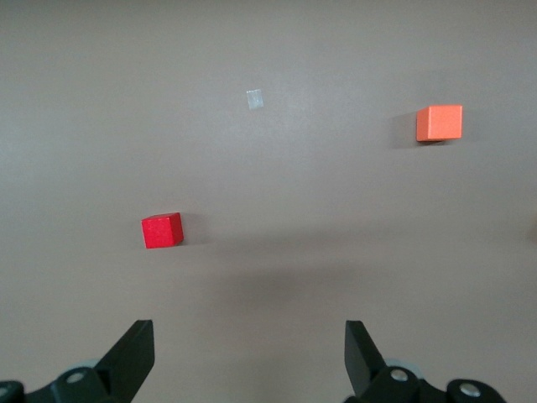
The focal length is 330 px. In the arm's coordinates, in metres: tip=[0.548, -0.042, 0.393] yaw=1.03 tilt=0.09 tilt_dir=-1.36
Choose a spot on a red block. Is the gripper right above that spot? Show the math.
Red block: pixel (161, 231)
Spot straight below the gripper: (280, 206)
Offset right in the picture ≈ -0.191 m
Offset up in the picture ≈ -0.030 m
Picture right, in the arm's axes = (cos(yaw), sin(yaw)) = (cos(1.03), sin(1.03)) = (0.515, 0.857)
Picture up, in the arm's axes = (-sin(yaw), cos(yaw)) = (-0.857, 0.515)
Move = offset right × picture right + offset up × picture up = -0.191 × (0.515, 0.857) + (-0.030) × (-0.857, 0.515) = (-0.073, -0.179) m
Target = tip + move = (0.548, -0.042) + (-0.073, -0.179) = (0.475, -0.221) m
Length of the move = √((-0.073)² + (-0.179)²) = 0.193 m
Lined up (within 0.02 m)? 0.193 ≥ 0.02, so no
